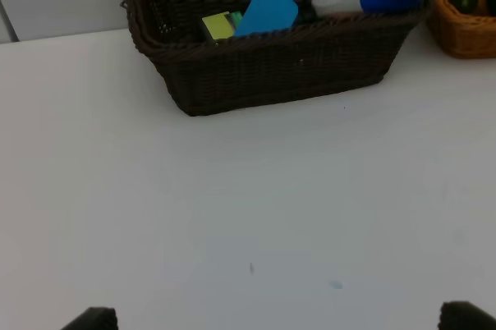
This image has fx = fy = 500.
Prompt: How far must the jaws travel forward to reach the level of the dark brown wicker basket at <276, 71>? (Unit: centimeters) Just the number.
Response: 40.1

